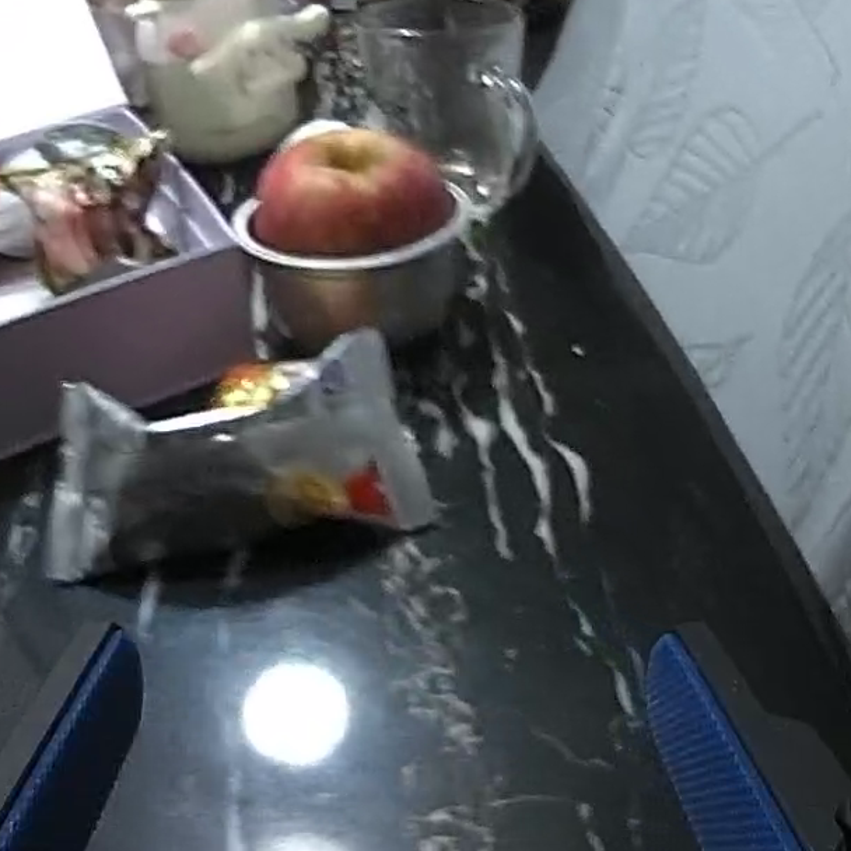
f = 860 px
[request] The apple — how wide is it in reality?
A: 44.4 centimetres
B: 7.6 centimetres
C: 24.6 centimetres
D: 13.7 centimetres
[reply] B: 7.6 centimetres
